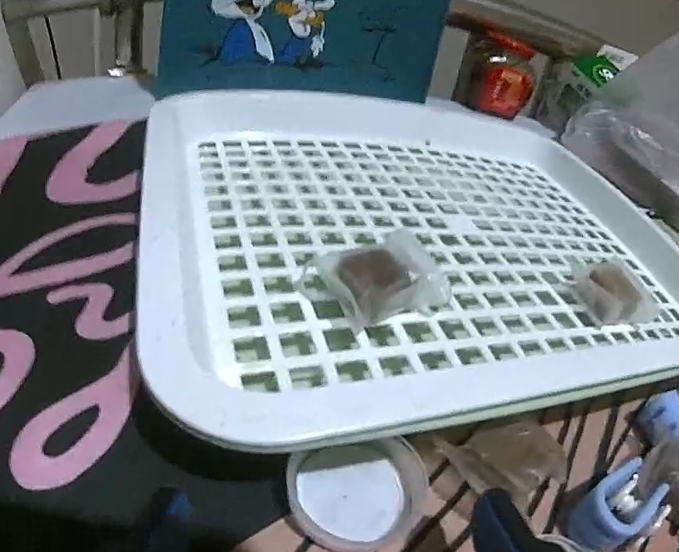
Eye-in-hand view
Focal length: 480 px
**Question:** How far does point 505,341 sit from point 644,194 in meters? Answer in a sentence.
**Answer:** The distance separating point 644,194 and point 505,341 is roughly 0.366m.

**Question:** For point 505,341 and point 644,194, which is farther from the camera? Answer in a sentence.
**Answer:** Ranking point 505,341 and point 644,194 by depth, the farther comes out as point 644,194.

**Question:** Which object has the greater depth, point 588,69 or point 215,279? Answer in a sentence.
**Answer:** Of point 588,69 and point 215,279, the more remote from the camera is point 588,69.

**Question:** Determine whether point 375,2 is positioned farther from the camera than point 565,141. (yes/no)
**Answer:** no

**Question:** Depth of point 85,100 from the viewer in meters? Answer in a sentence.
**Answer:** Measured from the camera, point 85,100 is 0.385m away.

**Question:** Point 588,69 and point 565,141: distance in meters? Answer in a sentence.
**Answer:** Point 565,141 lies at a distance from point 588,69 of about 0.146m.

